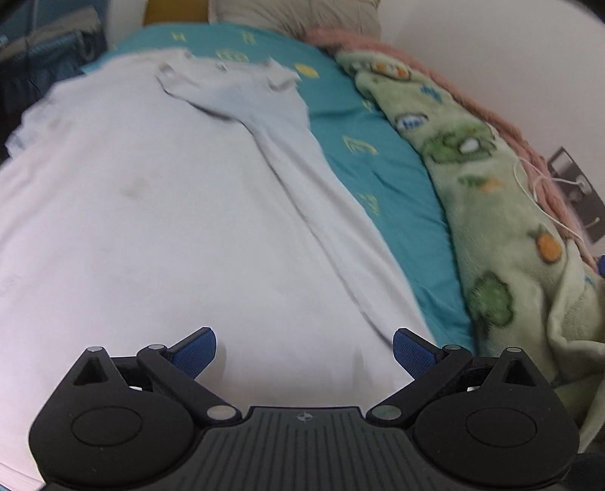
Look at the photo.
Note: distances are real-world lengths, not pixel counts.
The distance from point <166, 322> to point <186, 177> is 15.2 cm.
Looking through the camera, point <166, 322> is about 18.5 cm away.
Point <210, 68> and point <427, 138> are 46.7 cm apart.
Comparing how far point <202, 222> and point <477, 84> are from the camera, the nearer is point <202, 222>.
